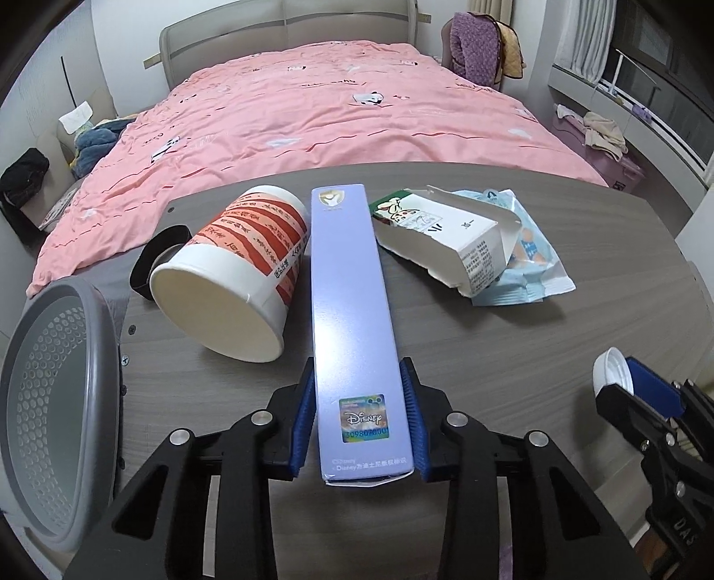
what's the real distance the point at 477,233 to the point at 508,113 840 millimeters
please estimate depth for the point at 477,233 127 millimeters
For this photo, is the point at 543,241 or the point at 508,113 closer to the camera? The point at 543,241
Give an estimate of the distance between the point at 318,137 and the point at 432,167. 326 millimeters
